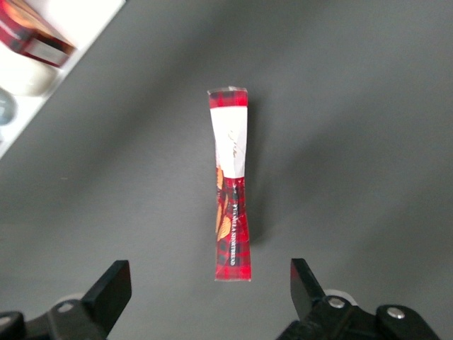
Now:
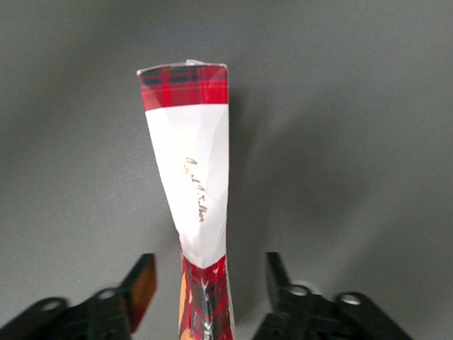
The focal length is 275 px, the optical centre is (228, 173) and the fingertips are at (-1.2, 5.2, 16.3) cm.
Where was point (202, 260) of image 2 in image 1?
[233, 174]
